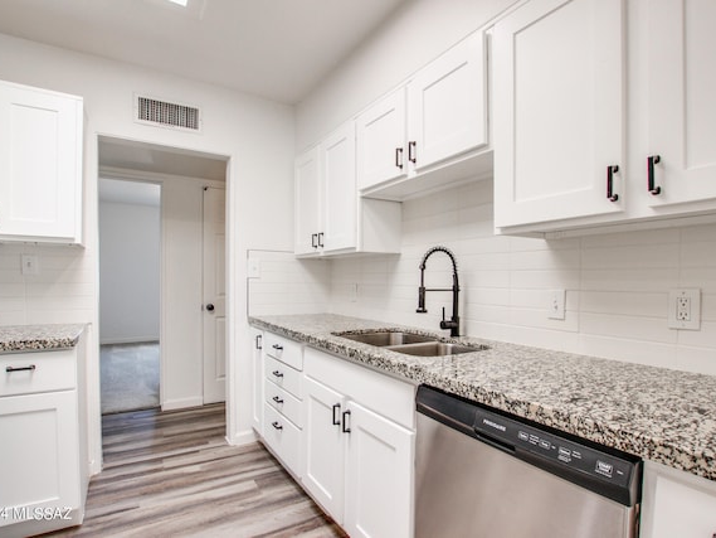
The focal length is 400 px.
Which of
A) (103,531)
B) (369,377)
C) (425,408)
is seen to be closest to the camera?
(425,408)

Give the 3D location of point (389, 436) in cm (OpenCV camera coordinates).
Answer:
(11, 58, 138)

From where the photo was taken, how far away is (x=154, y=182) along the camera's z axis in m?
3.71

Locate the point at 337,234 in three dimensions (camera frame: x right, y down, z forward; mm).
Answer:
(-122, -209, 2438)

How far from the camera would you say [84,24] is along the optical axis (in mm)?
2165

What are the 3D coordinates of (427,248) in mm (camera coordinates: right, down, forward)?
(380, -111, 2169)

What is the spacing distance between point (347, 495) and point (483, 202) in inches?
55.1

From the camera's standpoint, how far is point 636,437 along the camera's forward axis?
71cm

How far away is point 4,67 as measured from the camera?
88.4 inches

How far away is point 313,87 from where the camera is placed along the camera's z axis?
2.87 metres

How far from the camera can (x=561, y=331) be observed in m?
1.48

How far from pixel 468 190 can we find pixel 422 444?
3.92ft

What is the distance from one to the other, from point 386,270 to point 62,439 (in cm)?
184

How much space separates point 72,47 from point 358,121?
177 cm

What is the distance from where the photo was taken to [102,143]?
2.68 m

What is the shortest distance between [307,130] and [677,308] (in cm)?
251

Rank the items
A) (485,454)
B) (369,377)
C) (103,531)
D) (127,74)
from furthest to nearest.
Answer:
(127,74) → (103,531) → (369,377) → (485,454)

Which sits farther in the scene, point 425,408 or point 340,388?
point 340,388

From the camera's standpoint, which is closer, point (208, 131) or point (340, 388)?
point (340, 388)

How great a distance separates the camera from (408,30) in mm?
2003

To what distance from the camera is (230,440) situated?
2.86 m

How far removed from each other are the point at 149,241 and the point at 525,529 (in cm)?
763

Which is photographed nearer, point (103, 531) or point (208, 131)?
point (103, 531)
